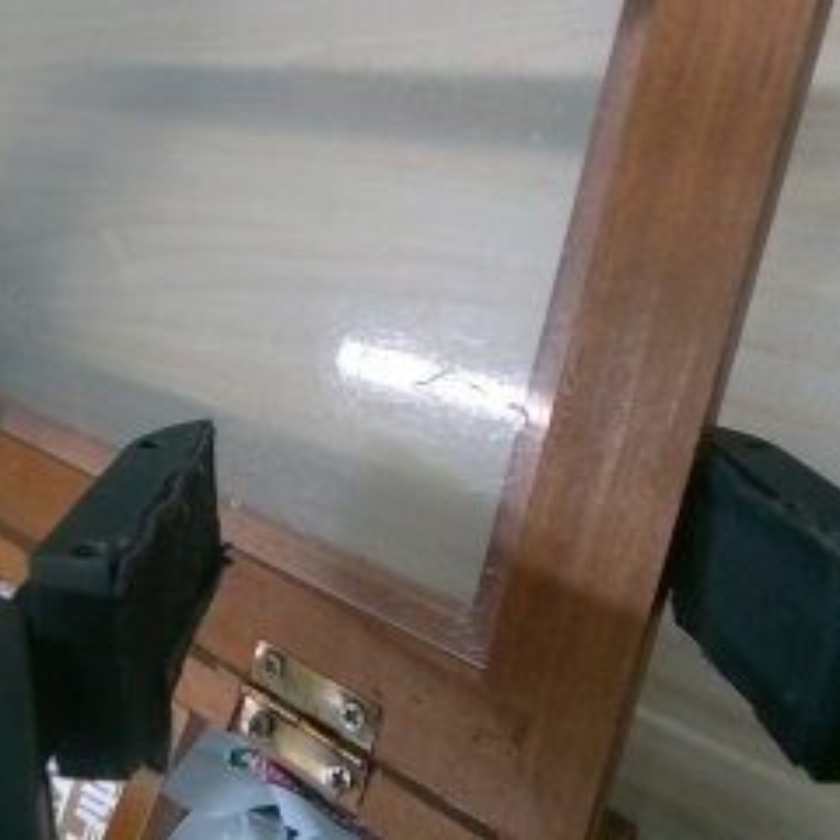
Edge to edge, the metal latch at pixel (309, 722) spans 0.014 m.
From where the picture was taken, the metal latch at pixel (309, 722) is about 0.116 m away.
